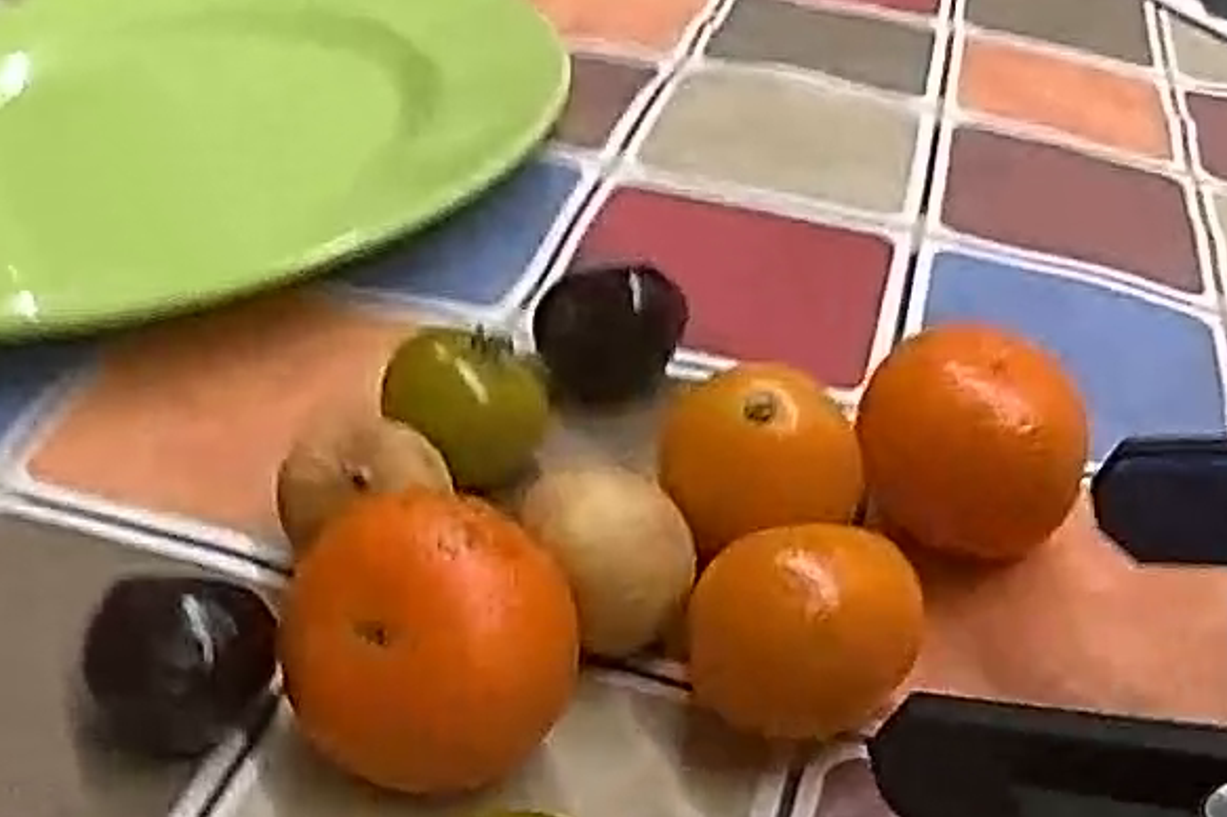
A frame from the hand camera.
<question>The green plate at 194,129: which way does the orange at 428,632 have to move to get there, right or left?</question>
<answer>Left</answer>
<question>Is the orange at 428,632 narrow enough to fit between the fingers when they open to 3 inches?</question>
<answer>Yep</answer>
<question>The orange at 428,632 doesn't move, so does the green plate at 194,129 have to travel farther from the camera or closer to the camera to get to it?</question>
<answer>Closer</answer>
